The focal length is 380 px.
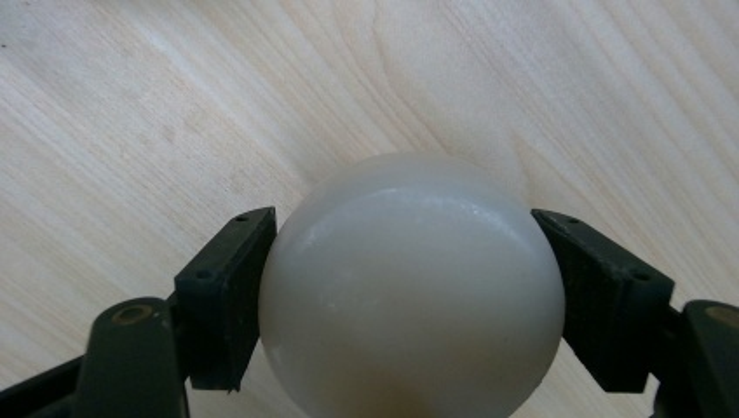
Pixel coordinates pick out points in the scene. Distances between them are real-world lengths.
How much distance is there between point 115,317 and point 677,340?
0.094m

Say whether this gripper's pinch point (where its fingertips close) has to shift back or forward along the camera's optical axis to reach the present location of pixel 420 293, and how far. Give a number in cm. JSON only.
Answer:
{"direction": "back", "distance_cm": 4.0}

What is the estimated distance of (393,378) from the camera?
0.249 feet

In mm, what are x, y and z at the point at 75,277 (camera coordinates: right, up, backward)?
(-116, -28, -149)

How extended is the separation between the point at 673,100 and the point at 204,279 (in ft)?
0.547

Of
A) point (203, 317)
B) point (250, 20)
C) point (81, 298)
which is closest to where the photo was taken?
point (203, 317)

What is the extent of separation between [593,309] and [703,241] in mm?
122

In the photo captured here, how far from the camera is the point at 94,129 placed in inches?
5.32

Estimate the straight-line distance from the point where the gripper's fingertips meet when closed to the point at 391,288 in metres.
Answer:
0.042

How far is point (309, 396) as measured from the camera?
79 millimetres

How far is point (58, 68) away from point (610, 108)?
0.196 m

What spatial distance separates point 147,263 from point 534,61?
6.47 inches

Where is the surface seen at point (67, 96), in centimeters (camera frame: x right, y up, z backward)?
(-10.6, 3.9, -13.2)

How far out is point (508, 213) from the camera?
7.3 cm

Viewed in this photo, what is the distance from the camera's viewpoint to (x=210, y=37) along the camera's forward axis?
0.128m

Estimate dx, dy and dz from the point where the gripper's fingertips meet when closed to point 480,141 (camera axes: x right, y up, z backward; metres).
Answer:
(0.032, 0.031, -0.028)

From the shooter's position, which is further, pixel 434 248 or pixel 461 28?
pixel 461 28

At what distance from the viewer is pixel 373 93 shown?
0.135 m

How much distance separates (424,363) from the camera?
7.5 cm

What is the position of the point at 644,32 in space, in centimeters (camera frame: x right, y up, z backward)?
(9.6, 6.2, -13.2)

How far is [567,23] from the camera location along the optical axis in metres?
0.130

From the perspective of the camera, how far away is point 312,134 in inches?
5.43

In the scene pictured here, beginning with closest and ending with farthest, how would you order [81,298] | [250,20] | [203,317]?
[203,317], [250,20], [81,298]

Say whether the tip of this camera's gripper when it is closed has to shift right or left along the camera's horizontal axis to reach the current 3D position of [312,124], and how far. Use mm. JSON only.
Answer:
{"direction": "left", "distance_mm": 29}

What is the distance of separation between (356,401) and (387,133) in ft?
0.299

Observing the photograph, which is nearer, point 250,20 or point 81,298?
point 250,20

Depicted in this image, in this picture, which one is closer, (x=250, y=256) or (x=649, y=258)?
(x=250, y=256)
